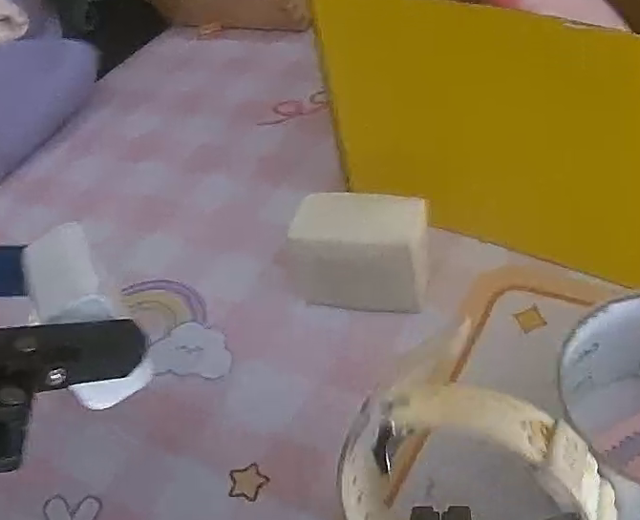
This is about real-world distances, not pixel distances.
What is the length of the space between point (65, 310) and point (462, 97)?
16.4cm

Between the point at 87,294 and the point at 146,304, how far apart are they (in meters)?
0.125

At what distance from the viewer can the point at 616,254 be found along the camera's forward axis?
0.895 feet

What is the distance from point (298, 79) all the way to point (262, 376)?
0.801 ft

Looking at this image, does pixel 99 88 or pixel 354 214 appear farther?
pixel 99 88

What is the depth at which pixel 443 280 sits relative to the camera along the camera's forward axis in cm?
30.6

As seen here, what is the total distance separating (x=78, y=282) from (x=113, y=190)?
211 millimetres

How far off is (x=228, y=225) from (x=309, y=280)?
8.1 cm

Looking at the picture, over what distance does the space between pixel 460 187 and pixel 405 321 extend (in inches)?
2.48

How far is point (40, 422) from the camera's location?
0.296m

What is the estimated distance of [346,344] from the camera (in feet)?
0.954

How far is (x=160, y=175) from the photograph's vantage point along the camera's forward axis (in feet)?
1.363

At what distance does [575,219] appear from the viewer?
0.274 meters

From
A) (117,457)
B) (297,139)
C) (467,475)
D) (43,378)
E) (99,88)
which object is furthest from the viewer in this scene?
(99,88)

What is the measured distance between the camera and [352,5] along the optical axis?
27.1cm

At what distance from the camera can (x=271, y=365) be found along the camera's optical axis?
291 mm

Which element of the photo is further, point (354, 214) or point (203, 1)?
point (203, 1)

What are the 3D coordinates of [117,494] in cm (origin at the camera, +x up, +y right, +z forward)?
(-8.8, -8.1, 26.0)

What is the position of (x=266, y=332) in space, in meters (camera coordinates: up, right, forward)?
(-0.031, -0.023, 0.305)

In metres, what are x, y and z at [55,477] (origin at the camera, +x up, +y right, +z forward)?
(-0.086, -0.112, 0.272)

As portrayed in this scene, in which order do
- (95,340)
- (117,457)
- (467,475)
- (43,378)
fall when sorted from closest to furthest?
(43,378) < (95,340) < (467,475) < (117,457)

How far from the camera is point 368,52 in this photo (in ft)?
0.927
